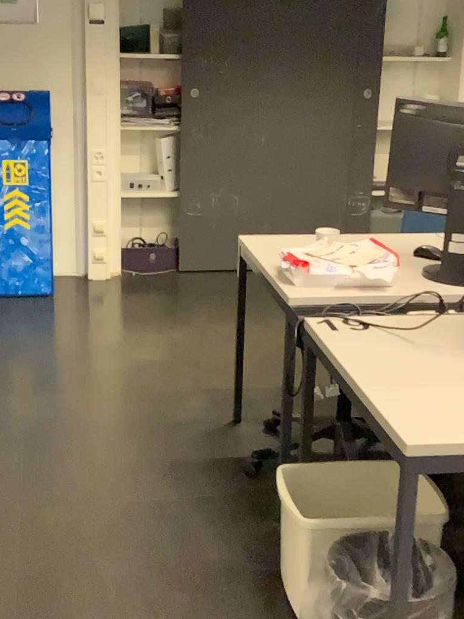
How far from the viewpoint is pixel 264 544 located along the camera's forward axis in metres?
2.95

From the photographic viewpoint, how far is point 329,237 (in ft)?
11.0

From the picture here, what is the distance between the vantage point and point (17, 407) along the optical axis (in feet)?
12.7

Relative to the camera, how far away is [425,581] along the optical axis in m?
2.26

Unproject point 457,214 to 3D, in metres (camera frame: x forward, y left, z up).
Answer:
(3.14, -0.72, 0.31)

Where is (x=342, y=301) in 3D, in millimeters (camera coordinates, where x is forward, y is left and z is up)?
(2784, -315, 23)

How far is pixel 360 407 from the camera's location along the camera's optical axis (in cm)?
214

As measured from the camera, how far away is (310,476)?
274 centimetres

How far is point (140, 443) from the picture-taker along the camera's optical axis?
3.58 meters

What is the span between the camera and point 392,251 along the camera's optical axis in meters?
3.19

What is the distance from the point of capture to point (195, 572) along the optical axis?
2777mm
